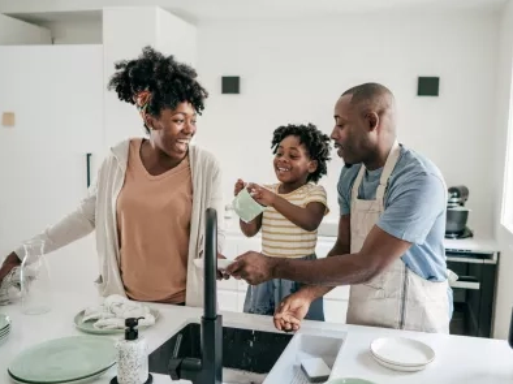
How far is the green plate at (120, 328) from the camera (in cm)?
129.1
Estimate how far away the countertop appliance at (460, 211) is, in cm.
297.1
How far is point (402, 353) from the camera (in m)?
1.18
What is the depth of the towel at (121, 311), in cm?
134.0
